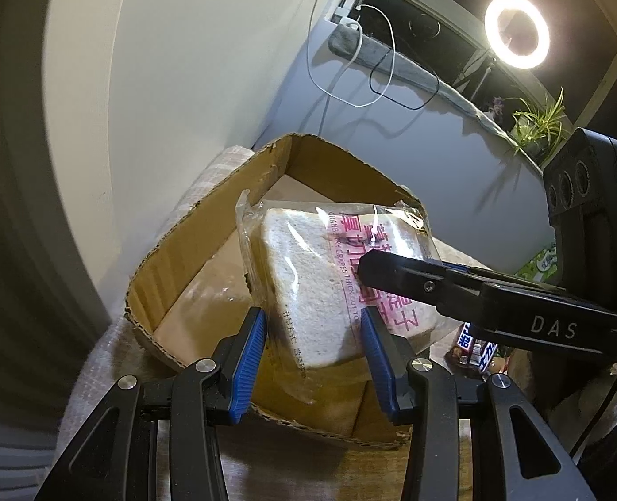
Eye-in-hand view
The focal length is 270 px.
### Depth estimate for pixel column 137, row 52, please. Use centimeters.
8.0 centimeters

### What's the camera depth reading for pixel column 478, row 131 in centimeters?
60.2 centimeters

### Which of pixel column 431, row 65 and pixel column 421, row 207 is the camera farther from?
Pixel column 431, row 65

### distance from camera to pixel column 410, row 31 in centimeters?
96.7 centimeters

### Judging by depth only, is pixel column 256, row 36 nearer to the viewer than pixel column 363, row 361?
No

